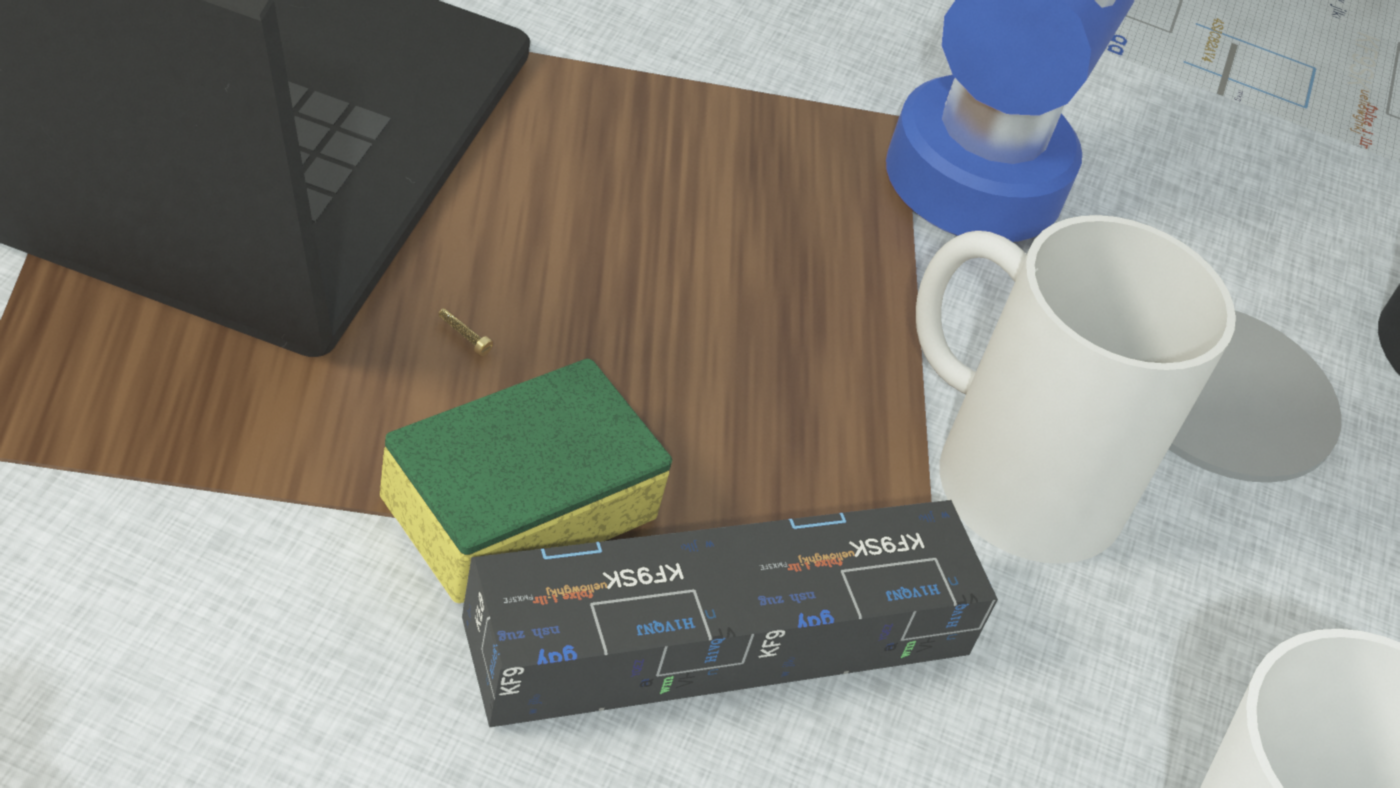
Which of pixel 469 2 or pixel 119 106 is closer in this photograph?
pixel 119 106

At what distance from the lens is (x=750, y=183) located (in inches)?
32.57

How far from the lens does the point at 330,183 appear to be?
2.486 feet

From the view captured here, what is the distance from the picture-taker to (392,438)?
64.6cm

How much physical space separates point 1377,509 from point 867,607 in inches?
10.23

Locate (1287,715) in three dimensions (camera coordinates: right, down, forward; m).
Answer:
(0.188, 0.103, 0.595)

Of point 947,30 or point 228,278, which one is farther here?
point 947,30

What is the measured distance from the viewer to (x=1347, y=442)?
0.790m

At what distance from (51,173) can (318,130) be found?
0.481ft

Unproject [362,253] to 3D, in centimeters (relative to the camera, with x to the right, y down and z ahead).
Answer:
(-13.3, -5.6, 73.6)

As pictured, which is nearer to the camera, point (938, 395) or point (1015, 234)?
point (938, 395)

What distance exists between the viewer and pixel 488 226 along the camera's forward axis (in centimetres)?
77.7

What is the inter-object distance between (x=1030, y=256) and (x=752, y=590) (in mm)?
156

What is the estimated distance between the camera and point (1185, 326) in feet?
2.267

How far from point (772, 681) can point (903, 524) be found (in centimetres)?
7.3

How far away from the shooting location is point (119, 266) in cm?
69.9

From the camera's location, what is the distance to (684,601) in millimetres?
621

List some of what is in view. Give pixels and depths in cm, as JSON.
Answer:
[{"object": "box", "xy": [721, 610], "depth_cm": 62.1}, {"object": "mug", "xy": [1067, 399], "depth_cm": 65.2}]
